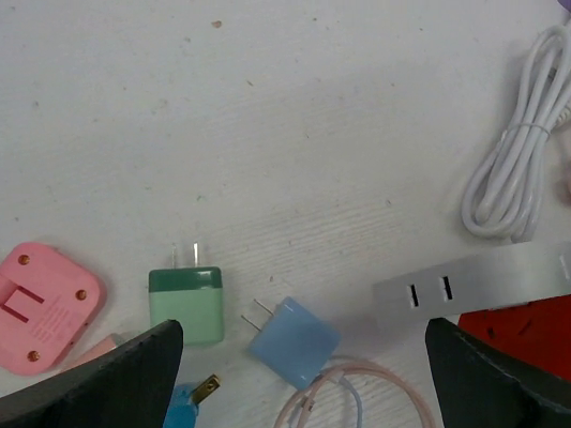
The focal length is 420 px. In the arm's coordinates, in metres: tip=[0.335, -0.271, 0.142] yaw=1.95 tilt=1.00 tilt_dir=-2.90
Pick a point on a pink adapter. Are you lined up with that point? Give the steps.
Pink adapter: at (39, 301)
Where the gripper would land if lowered straight down: (274, 323)
Offset right in the picture ≈ -0.129 m
Offset up in the picture ≈ 0.011 m
Picture right, in the arm's axes = (cos(yaw), sin(yaw)) = (cos(1.95), sin(1.95)) = (-0.370, 0.929)
Picture up, in the arm's axes = (-sin(yaw), cos(yaw)) = (-0.929, -0.370)
Move = offset right · picture right + offset up · picture up = -0.129 · (-0.370, 0.929) + 0.011 · (-0.929, -0.370) = (0.038, -0.124) m
Goal = tip + move = (0.335, -0.271) + (0.038, -0.124) = (0.373, -0.395) m
Length of the move = √(0.038² + (-0.124)²) = 0.130 m
Lined up (within 0.02 m)? 0.130 ≥ 0.02, so no
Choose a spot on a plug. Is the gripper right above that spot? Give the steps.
Plug: at (186, 295)
Where the gripper would land if lowered straight down: (274, 323)
Offset right in the picture ≈ -0.050 m
Offset up in the picture ≈ 0.015 m
Picture right, in the arm's axes = (cos(yaw), sin(yaw)) = (cos(1.95), sin(1.95)) = (-0.370, 0.929)
Picture up, in the arm's axes = (-sin(yaw), cos(yaw)) = (-0.929, -0.370)
Move = offset right · picture right + offset up · picture up = -0.050 · (-0.370, 0.929) + 0.015 · (-0.929, -0.370) = (0.005, -0.052) m
Goal = tip + move = (0.335, -0.271) + (0.005, -0.052) = (0.340, -0.323) m
Length of the move = √(0.005² + (-0.052)²) = 0.052 m
Lined up (within 0.02 m)? 0.052 ≥ 0.02, so no
